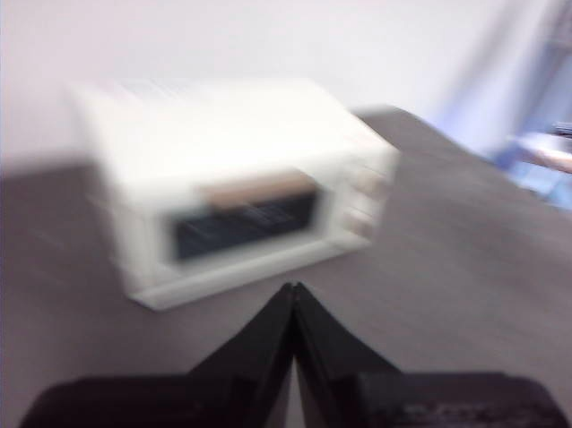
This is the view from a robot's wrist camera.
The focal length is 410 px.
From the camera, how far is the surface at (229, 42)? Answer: 75 cm
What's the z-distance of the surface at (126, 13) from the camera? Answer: 64 cm
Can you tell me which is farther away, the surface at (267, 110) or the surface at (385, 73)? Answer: the surface at (385, 73)
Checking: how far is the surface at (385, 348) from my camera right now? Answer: 55 cm
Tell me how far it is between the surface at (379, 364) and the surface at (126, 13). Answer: 70 cm
